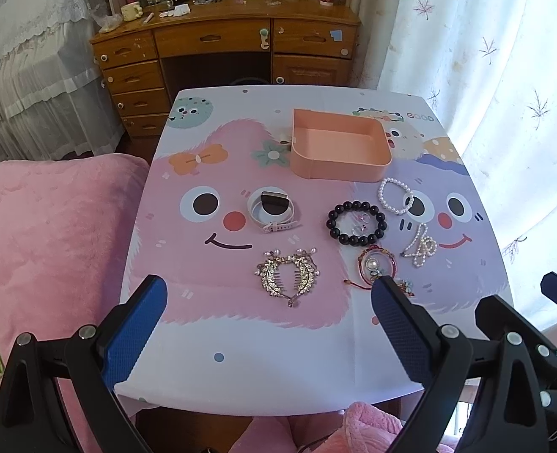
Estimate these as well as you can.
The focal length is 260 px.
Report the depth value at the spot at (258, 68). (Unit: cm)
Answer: approx. 118.8cm
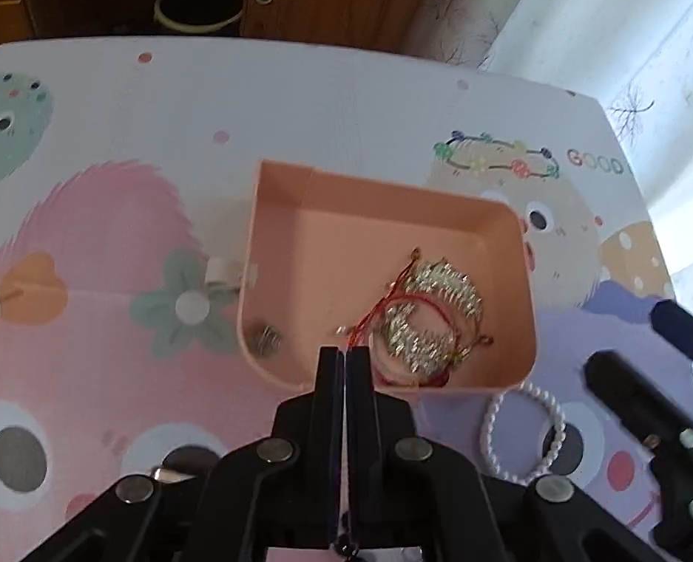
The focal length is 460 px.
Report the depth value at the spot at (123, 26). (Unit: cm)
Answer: approx. 104.4cm
